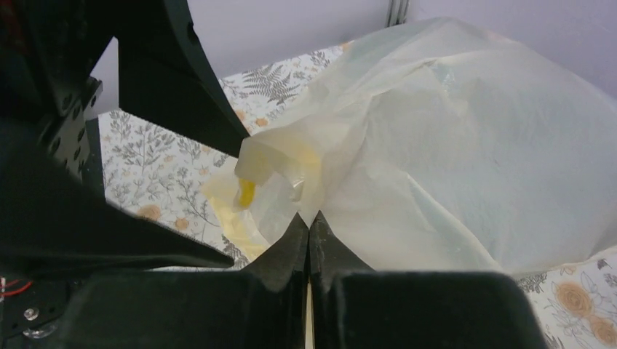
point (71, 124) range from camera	114 mm
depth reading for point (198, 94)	141 mm
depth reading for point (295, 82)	620 mm
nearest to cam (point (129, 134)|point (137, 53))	point (137, 53)
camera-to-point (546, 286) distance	392 mm
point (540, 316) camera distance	373 mm
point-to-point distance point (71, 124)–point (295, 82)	537 mm
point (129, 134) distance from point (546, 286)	672 mm
